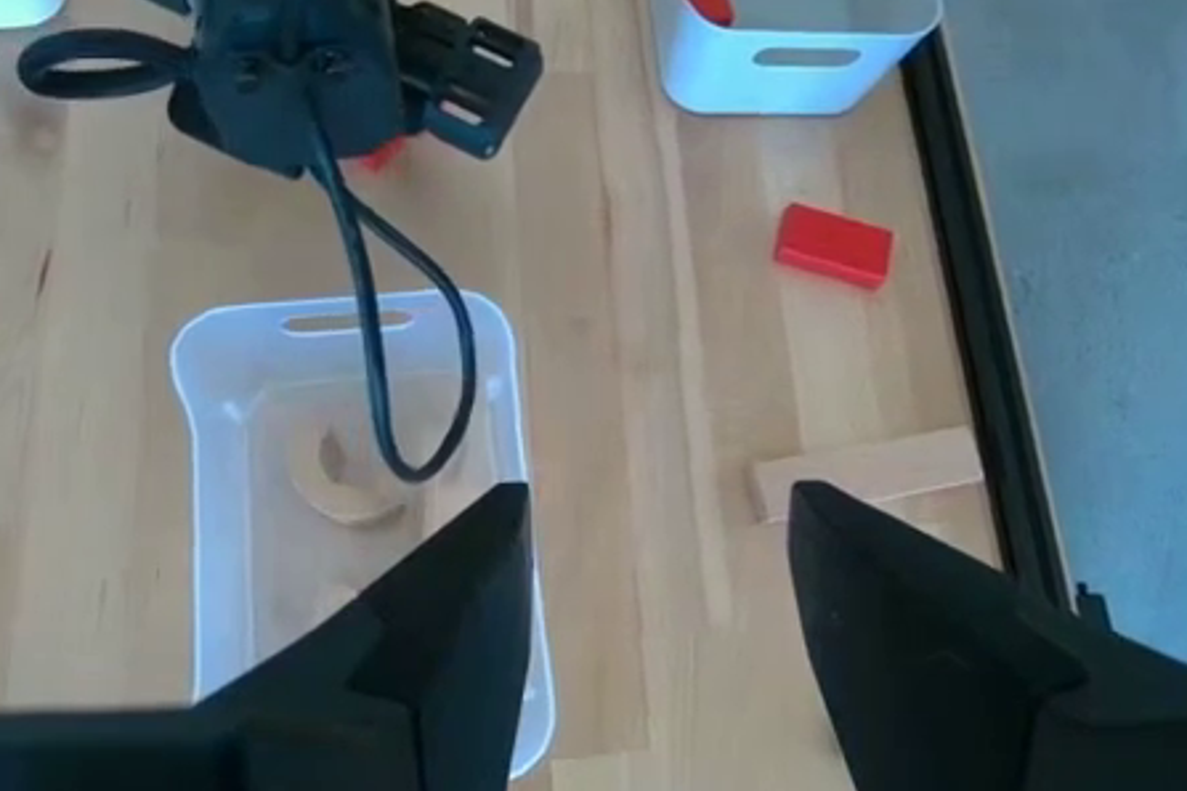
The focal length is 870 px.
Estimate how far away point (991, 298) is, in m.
0.473
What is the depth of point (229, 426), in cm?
40.6
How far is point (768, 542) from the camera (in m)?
0.436
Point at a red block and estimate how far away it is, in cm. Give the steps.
Pixel: (837, 245)
Edges: (778, 229), (890, 262)
Apparent size = √((890 - 778)² + (262 - 229)²) = 117 px
Actual size ≈ 6.4 cm
Distance = focal length × actual size / apparent size = 870 × 6.4 / 117 = 47.6 cm
